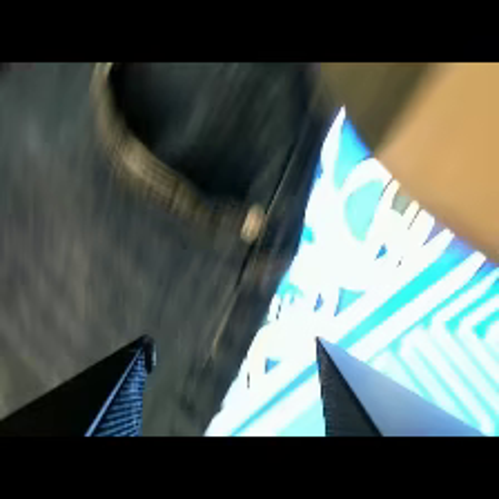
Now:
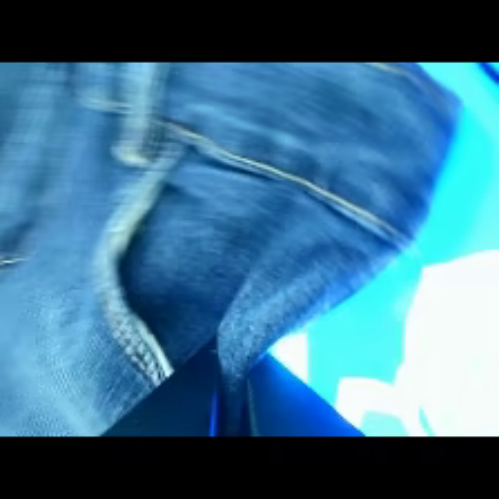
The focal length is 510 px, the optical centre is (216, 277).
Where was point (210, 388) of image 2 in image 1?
on the gripper
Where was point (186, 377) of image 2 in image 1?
on the gripper
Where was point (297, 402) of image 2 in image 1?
on the gripper
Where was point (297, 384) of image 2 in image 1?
on the gripper
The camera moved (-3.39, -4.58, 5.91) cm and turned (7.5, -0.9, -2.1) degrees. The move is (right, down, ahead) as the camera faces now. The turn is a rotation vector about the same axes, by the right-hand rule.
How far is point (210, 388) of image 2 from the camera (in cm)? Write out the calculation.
Same point in image 1: it moves with the camera, so can't triangulate
Depth ≈ 12.0 cm
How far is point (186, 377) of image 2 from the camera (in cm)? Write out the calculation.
Same point in image 1: it moves with the camera, so can't triangulate
Depth ≈ 12.6 cm
